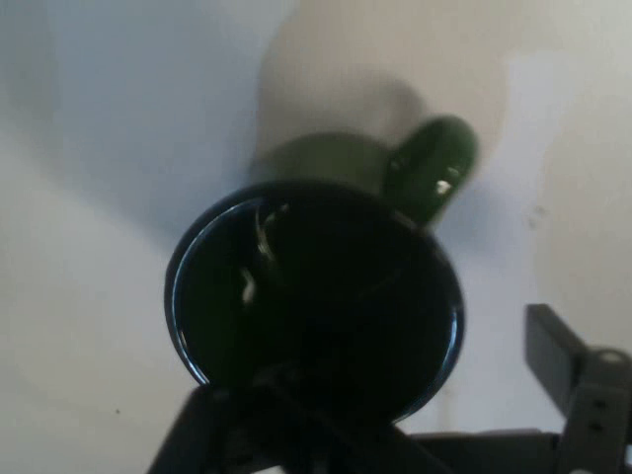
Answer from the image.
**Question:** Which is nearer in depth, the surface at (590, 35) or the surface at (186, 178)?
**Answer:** The surface at (590, 35) is nearer the lens.

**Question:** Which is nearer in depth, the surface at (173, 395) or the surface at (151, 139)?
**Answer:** The surface at (151, 139) is nearer the lens.

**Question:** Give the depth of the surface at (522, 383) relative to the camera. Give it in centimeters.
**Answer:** I'd say 26.2 cm.

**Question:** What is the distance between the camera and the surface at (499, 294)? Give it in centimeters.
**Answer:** The camera is 24.2 cm from the surface at (499, 294).

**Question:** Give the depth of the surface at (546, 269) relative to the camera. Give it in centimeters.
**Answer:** It's 23.3 cm away.

